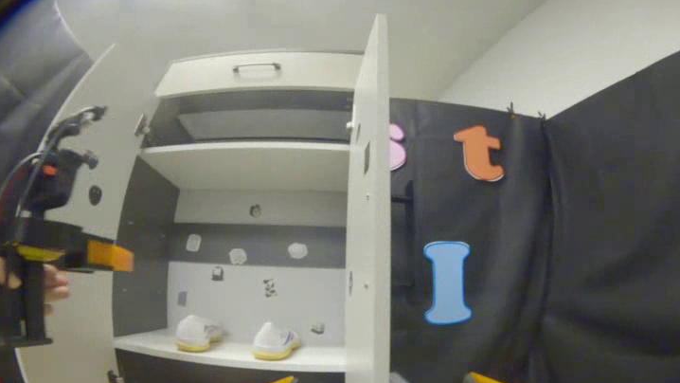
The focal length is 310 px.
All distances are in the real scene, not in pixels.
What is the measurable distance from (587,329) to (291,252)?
98.9 centimetres

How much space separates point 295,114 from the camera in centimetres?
76.3

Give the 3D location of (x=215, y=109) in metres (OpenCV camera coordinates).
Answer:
(-0.325, -0.256, 0.725)

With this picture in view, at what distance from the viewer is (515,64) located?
1.51 m

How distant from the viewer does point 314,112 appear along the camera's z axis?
755mm

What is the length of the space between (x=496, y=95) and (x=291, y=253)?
1647 millimetres

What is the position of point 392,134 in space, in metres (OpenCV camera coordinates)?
(0.196, -0.257, 1.149)

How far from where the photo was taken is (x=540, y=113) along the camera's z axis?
1.22 m

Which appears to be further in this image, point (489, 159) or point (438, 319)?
point (489, 159)

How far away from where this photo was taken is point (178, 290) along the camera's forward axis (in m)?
0.72

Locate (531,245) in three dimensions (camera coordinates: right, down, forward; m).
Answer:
(0.686, 0.188, 0.914)

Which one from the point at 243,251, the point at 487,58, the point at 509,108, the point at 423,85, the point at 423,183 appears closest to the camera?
the point at 243,251

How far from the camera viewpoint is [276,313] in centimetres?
72.2

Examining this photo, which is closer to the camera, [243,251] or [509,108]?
[243,251]

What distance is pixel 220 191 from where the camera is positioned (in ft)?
2.75

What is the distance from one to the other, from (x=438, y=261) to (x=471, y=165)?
1.429 feet

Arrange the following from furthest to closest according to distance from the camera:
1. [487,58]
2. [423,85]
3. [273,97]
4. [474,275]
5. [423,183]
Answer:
[423,85]
[487,58]
[423,183]
[474,275]
[273,97]

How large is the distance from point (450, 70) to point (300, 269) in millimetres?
2184

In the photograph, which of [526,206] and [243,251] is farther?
[526,206]

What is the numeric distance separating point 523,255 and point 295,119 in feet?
2.92

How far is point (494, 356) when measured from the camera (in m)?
0.80

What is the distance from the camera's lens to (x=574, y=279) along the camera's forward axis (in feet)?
2.53

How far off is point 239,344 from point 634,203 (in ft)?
3.98
